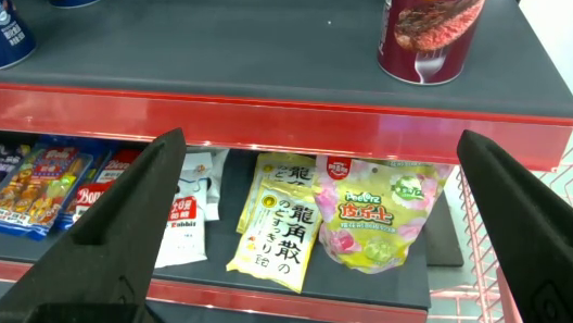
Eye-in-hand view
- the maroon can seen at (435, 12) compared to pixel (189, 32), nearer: The maroon can seen at (435, 12)
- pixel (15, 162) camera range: 0.77 m
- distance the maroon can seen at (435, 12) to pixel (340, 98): 0.08 m
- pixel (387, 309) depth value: 0.57 m
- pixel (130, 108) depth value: 0.28 m
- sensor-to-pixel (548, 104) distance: 0.24 m
